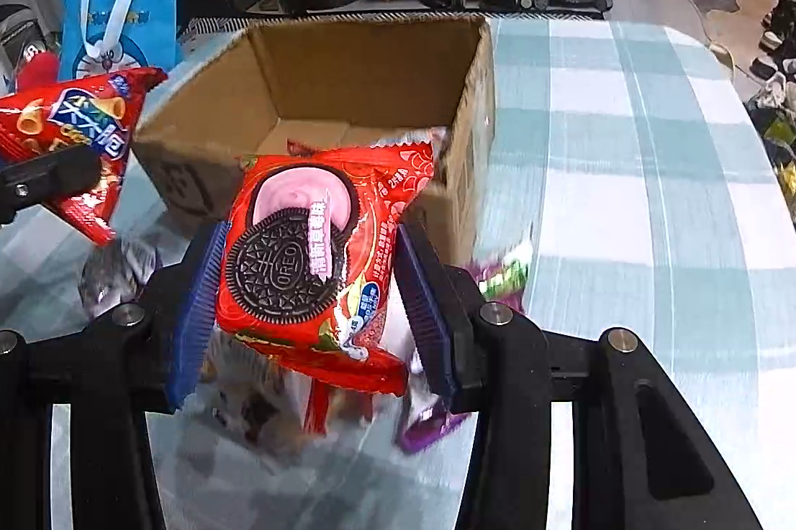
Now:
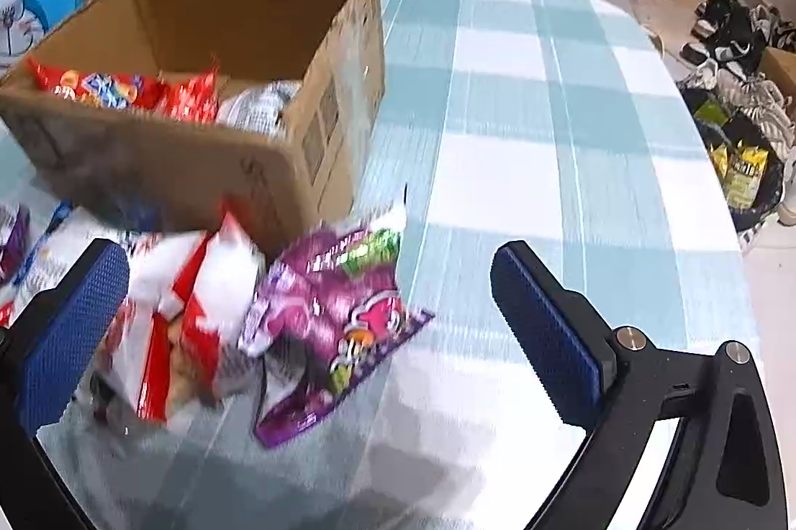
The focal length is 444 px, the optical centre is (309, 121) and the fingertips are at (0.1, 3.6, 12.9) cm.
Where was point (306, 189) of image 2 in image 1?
[457, 229]
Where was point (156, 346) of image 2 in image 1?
[319, 370]
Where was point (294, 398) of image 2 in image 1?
[435, 409]
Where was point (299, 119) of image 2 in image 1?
[454, 169]
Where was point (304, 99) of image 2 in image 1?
[456, 152]
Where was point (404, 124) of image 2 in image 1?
[513, 163]
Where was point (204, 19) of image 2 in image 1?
[329, 71]
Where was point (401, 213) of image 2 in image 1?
[528, 246]
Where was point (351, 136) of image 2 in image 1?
[477, 177]
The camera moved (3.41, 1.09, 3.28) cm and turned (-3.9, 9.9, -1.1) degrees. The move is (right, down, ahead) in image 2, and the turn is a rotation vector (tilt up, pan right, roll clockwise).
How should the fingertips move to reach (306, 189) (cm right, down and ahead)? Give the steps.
Same point in image 1: (457, 229)
Lens distortion: too large to triangulate
Depth: about 17.2 cm
Right of the camera = (x - centre x) * depth / focal length = (306 - 309) * 17.2 / 444 = -0.1 cm
Down from the camera = (y - centre y) * depth / focal length = (189 - 121) * 17.2 / 444 = 2.6 cm
From the fingertips = (right, down, depth) - fingertips = (-0.1, 2.6, 17.2) - (0.1, 3.6, 12.9) = (-0.2, -1.0, 4.3) cm
Is that point where the fingertips would close? no
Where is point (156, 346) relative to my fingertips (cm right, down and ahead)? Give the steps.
Same point in image 1: (319, 370)
Lens distortion: too large to triangulate
Depth: about 16.7 cm
Right of the camera: about -6.7 cm
Down from the camera: about 9.8 cm
From the fingertips = (right, down, depth) - fingertips = (-6.7, 9.8, 16.7) - (0.1, 3.6, 12.9) = (-6.8, 6.2, 3.8) cm
Is that point where the fingertips would close? no
